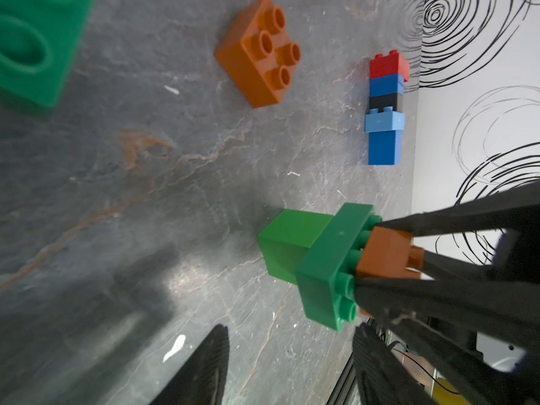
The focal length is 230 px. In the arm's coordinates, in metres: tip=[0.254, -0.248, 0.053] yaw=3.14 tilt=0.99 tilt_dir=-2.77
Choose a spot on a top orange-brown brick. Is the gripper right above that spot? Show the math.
Top orange-brown brick: at (257, 54)
Spot straight below the gripper: (220, 298)
Error right in the picture ~ 0.011 m
Error up in the picture ~ 0.111 m
Picture right, in the arm's axes = (cos(yaw), sin(yaw)) = (cos(3.14), sin(3.14)) = (-1.000, 0.002)
Picture up, in the arm's axes = (-sin(yaw), cos(yaw)) = (-0.002, -1.000)
Move = error right * picture right + error up * picture up = 0.011 * (-1.000, 0.002) + 0.111 * (-0.002, -1.000) = (-0.011, -0.111) m
Target = tip + move = (0.254, -0.248) + (-0.011, -0.111) = (0.243, -0.359) m
Distance to move = sqrt((-0.011)**2 + (-0.111)**2) = 0.112 m
Lined up (within 0.02 m)? 0.112 >= 0.02, so no
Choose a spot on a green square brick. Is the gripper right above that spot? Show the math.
Green square brick: at (291, 234)
Spot straight below the gripper: (220, 298)
Error right in the picture ~ 0.034 m
Error up in the picture ~ 0.028 m
Picture right, in the arm's axes = (cos(yaw), sin(yaw)) = (cos(3.14), sin(3.14)) = (-1.000, 0.002)
Picture up, in the arm's axes = (-sin(yaw), cos(yaw)) = (-0.002, -1.000)
Move = error right * picture right + error up * picture up = 0.034 * (-1.000, 0.002) + 0.028 * (-0.002, -1.000) = (-0.034, -0.028) m
Target = tip + move = (0.254, -0.248) + (-0.034, -0.028) = (0.220, -0.276) m
Distance to move = sqrt((-0.034)**2 + (-0.028)**2) = 0.044 m
Lined up (within 0.02 m)? 0.044 >= 0.02, so no
